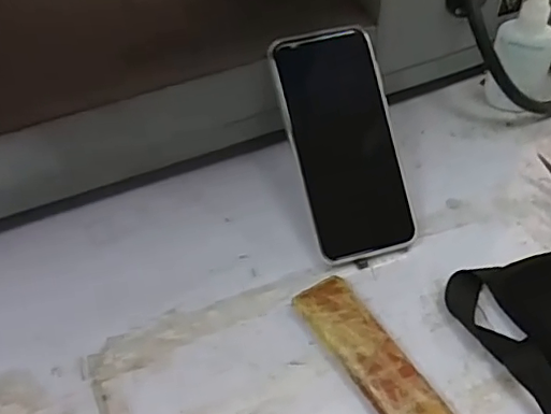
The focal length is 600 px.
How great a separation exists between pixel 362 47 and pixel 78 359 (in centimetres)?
29.3

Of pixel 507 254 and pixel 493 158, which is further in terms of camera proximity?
pixel 493 158

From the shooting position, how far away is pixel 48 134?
16.95 inches

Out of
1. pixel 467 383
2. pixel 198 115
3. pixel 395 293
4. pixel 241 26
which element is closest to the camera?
pixel 467 383

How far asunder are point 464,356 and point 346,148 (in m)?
0.169

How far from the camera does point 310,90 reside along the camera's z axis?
43.8 cm

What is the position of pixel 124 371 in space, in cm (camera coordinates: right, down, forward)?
(-9.8, 10.8, 39.5)

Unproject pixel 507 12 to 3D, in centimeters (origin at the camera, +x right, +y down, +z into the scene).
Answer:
(19.6, -16.2, 50.4)

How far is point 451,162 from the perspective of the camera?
0.492m

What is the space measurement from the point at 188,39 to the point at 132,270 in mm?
191

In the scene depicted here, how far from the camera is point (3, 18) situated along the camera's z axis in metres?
0.496

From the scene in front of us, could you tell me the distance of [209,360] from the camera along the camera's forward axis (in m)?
0.395

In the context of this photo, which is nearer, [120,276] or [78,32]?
[120,276]

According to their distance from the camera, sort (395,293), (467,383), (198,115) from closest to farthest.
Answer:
(467,383), (395,293), (198,115)

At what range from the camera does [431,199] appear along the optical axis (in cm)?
47.3

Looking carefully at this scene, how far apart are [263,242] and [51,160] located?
0.516ft

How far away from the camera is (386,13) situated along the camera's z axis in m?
0.458

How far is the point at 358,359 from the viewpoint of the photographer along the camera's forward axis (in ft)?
1.208

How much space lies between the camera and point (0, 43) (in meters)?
0.480

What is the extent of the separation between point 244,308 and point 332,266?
0.070 m

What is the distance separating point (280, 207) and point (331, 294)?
96 mm

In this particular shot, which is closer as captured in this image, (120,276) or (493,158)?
(120,276)

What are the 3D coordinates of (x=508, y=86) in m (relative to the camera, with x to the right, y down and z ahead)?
(0.195, -0.099, 0.494)
